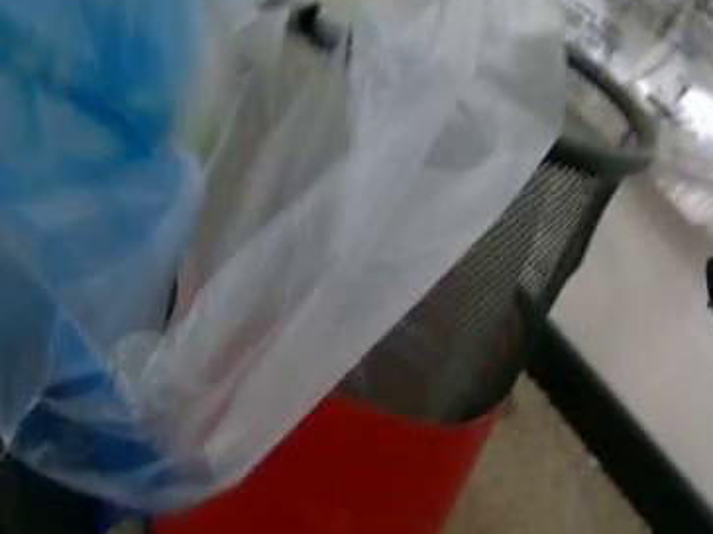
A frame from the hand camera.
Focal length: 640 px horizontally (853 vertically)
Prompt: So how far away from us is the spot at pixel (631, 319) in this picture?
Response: It's roughly 57.3 centimetres from the lens.

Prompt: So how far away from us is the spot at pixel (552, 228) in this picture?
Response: It's roughly 27.3 centimetres from the lens.

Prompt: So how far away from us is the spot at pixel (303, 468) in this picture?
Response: It's roughly 30.3 centimetres from the lens.

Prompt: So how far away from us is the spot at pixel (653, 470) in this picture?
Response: It's roughly 56.2 centimetres from the lens.

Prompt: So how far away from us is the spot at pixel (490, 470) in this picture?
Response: It's roughly 54.3 centimetres from the lens.

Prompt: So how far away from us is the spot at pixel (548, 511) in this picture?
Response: It's roughly 53.5 centimetres from the lens.

